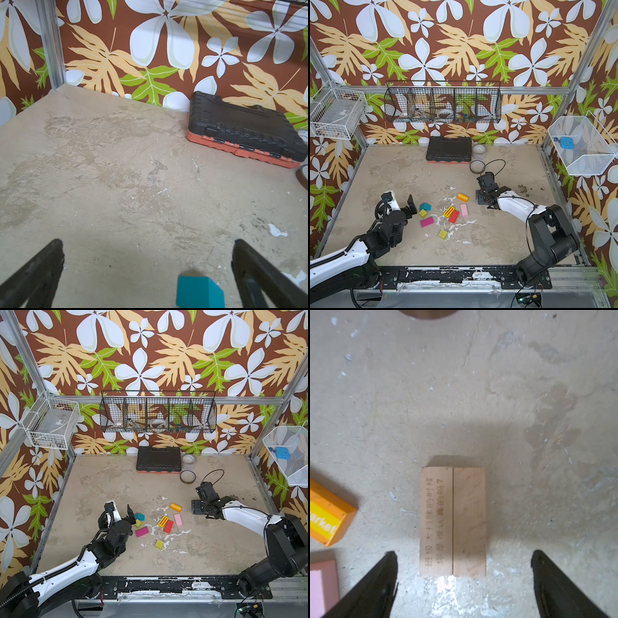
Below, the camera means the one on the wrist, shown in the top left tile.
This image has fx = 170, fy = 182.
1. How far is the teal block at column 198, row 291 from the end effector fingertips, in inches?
5.9 inches
